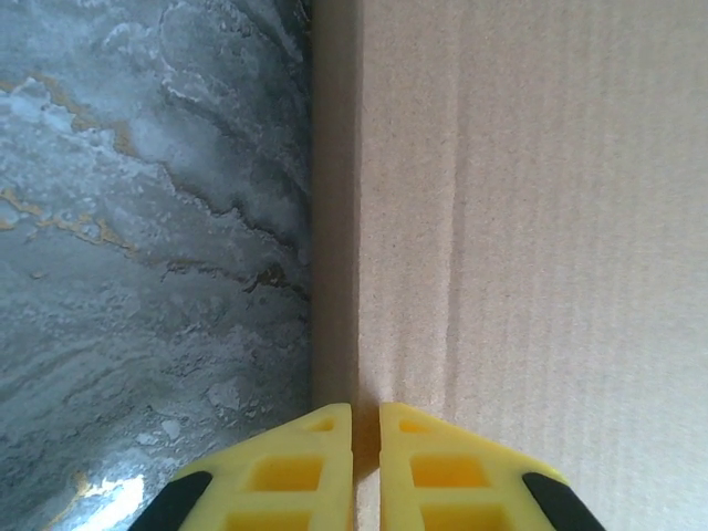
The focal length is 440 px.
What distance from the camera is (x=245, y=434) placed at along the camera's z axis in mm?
116

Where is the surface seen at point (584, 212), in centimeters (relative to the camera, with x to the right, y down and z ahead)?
(6.6, -1.6, 12.6)

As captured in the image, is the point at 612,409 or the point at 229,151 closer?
the point at 229,151

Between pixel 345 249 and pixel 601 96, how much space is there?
88 mm

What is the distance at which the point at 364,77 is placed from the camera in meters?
0.096

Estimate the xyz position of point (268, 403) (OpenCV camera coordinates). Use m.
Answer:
(-0.026, 0.039, 0.123)

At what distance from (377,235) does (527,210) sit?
0.047 metres

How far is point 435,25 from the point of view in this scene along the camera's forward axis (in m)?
0.102

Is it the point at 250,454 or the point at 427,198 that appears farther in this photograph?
the point at 427,198

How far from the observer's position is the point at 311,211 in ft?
0.444

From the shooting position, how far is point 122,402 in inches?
3.47

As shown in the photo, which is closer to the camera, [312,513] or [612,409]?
[312,513]

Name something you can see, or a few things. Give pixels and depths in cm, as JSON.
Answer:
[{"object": "box", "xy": [530, 221], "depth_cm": 11.9}]

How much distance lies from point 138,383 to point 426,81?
0.306ft

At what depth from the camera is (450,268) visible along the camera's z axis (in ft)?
0.359

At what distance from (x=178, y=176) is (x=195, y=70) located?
25mm

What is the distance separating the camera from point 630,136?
0.129 m

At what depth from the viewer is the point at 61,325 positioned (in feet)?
0.257
